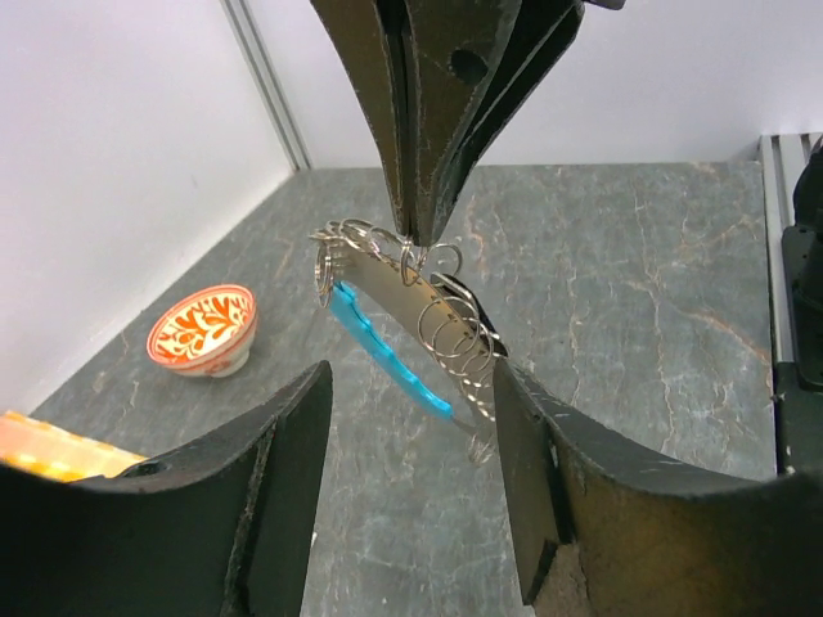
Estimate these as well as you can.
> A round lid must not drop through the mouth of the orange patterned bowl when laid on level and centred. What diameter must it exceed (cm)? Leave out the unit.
10.7
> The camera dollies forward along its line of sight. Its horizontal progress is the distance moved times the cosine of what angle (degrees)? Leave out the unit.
39
